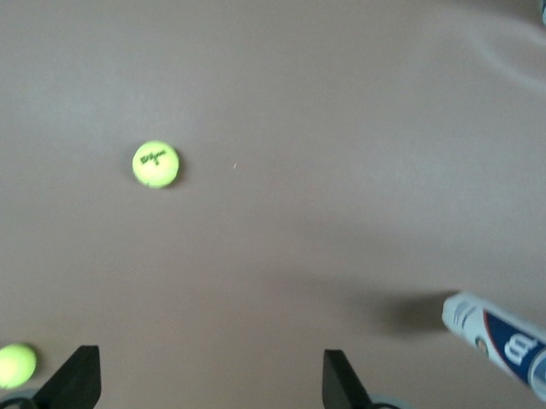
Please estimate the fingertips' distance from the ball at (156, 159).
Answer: 43.7 centimeters.
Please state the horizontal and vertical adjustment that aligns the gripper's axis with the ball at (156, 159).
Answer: 10.8 centimeters to the left and 12.6 centimeters up.
